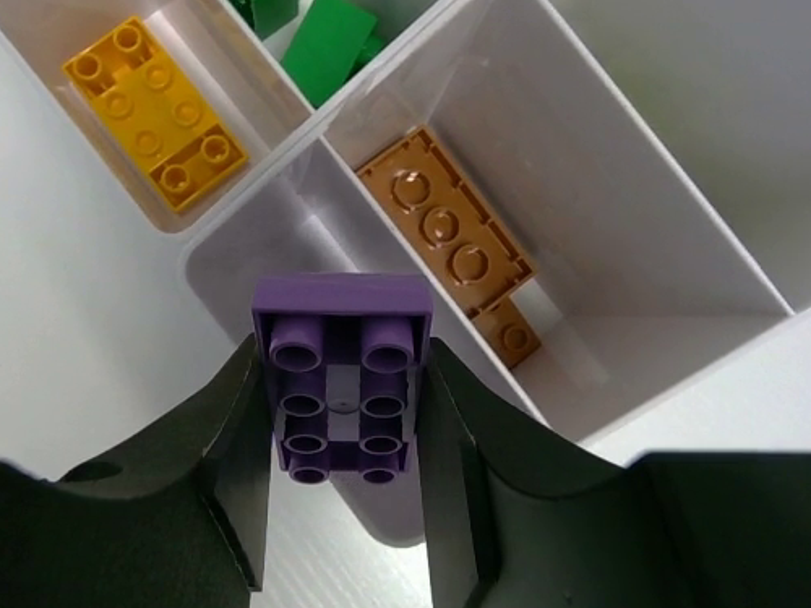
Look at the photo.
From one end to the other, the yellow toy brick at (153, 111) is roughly 6.2 centimeters.
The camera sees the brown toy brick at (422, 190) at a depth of 22.2 centimeters.
